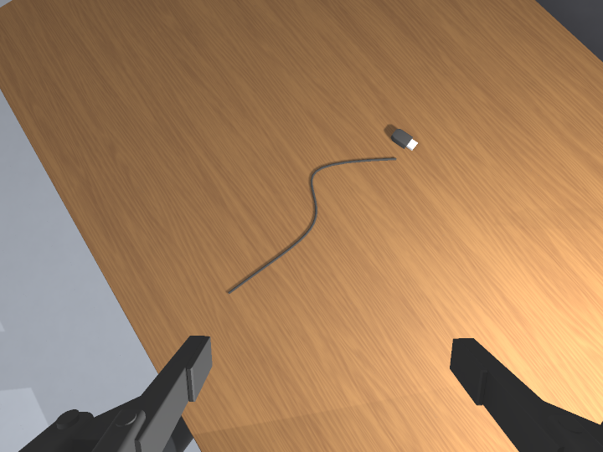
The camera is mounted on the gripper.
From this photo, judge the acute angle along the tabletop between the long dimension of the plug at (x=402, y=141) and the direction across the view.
~39 deg
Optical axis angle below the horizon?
~80 deg
